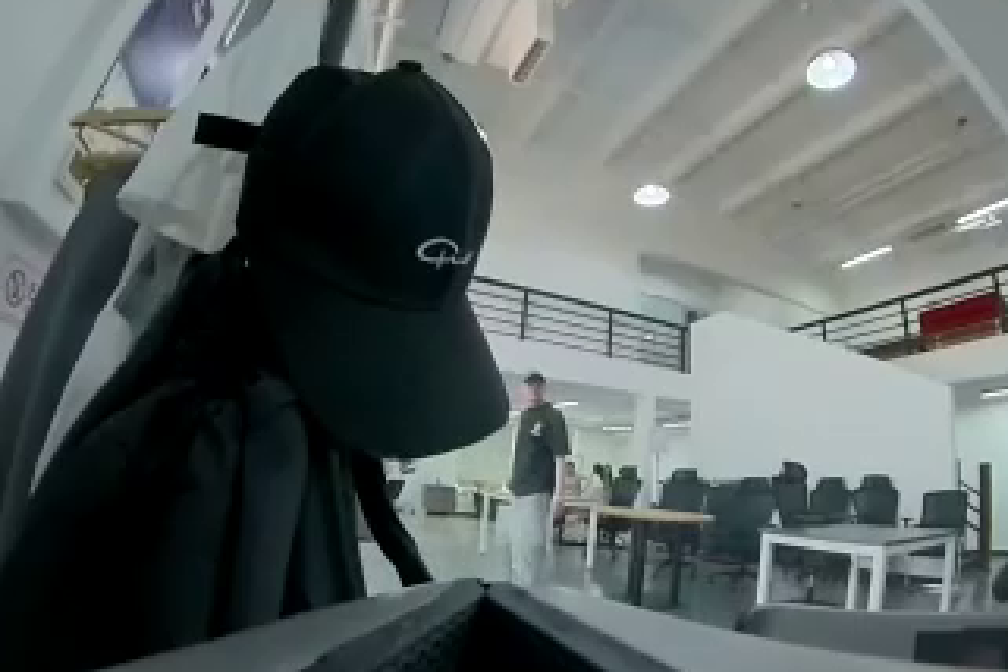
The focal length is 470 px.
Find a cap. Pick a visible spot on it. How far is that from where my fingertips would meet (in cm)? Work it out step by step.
Where the fingertips would meet: pixel (510, 571), depth ≈ 11.0 cm
Cap: pixel (362, 224), depth ≈ 22.8 cm
Ahead = object depth - fingertip depth = 22.8 - 11.0 = 11.8 cm
Right of the fingertips ≈ -6.6 cm
Down from the fingertips ≈ -11.8 cm
Straight-line distance = sqrt(ahead^2 + right^2 + down^2) = sqrt(11.8^2 + (-6.6)^2 + (-11.8)^2) = 17.9 cm
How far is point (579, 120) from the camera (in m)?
6.241
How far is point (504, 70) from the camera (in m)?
5.235
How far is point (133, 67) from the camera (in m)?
0.801
